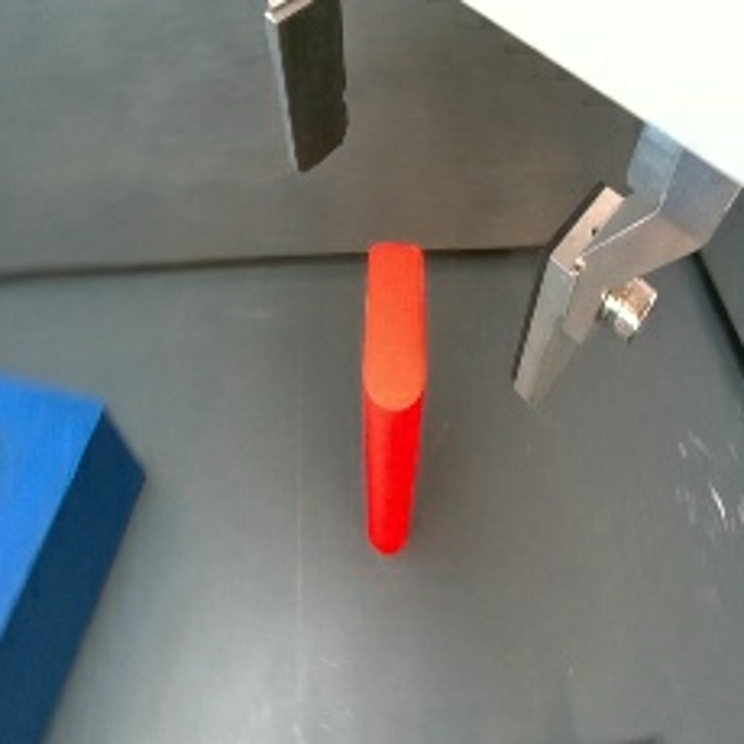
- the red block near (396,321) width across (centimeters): 1.8
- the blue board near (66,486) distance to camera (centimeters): 19.3
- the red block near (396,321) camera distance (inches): 6.7
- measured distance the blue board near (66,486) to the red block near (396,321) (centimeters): 13.8
